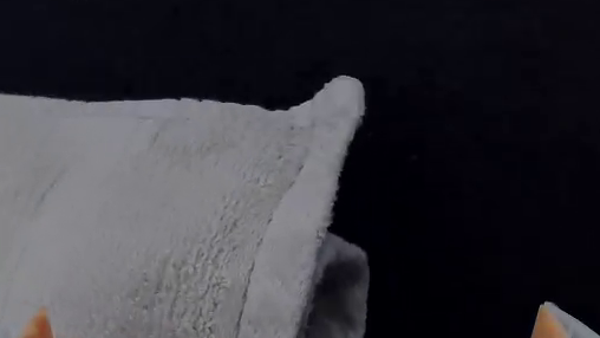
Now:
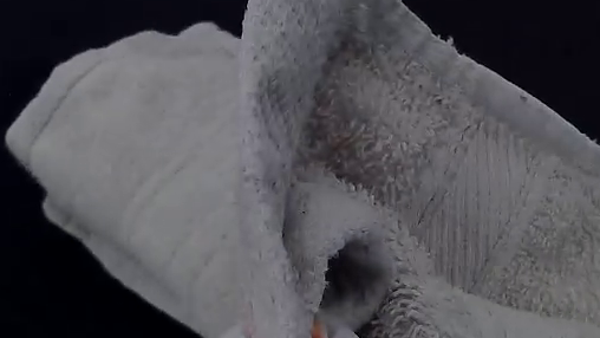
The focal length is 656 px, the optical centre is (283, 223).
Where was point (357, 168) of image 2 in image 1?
out of view
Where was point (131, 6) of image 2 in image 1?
out of view
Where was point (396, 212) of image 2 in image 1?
out of view
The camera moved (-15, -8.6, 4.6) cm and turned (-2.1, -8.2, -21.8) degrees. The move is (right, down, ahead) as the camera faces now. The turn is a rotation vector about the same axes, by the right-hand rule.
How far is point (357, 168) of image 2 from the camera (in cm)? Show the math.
Same point in image 1: out of view, so can't triangulate
Depth by eye ≈ 19.2 cm
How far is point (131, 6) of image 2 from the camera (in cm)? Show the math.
Same point in image 1: out of view, so can't triangulate
Depth by eye ≈ 30.6 cm
